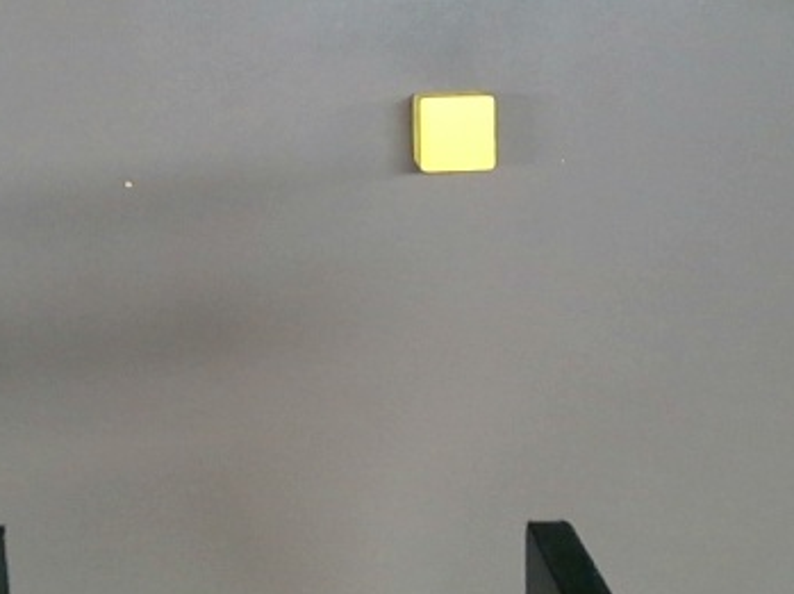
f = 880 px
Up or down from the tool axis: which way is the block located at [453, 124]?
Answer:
up
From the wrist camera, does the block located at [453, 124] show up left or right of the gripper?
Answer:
right
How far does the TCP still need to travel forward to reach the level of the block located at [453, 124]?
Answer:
about 426 millimetres
